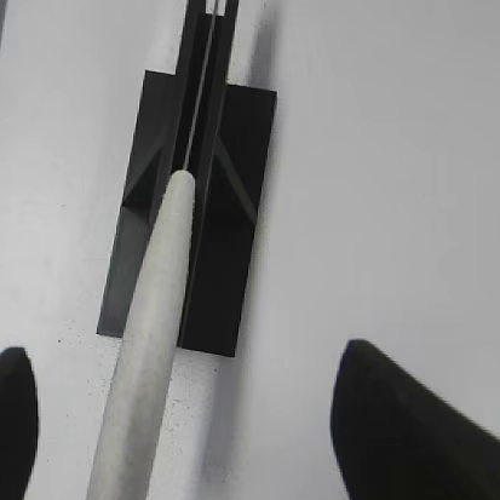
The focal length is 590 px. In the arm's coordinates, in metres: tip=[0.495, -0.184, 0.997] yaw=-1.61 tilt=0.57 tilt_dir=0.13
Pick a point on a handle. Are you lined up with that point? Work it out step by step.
Handle: at (145, 363)
Spot straight below the gripper: (223, 363)
Error right in the picture ≈ -0.019 m
Error up in the picture ≈ 0.004 m
Picture right, in the arm's axes = (cos(yaw), sin(yaw)) = (cos(-1.61), sin(-1.61)) = (-0.039, -0.999)
Picture up, in the arm's axes = (-sin(yaw), cos(yaw)) = (0.999, -0.039)
Move = error right × picture right + error up × picture up = -0.019 × (-0.039, -0.999) + 0.004 × (0.999, -0.039) = (0.005, 0.019) m
Goal = tip + move = (0.495, -0.184) + (0.005, 0.019) = (0.500, -0.165) m
Length of the move = √(0.005² + 0.019²) = 0.01965 m
Lined up (within 0.02 m)? 0.01965 < 0.02, so yes
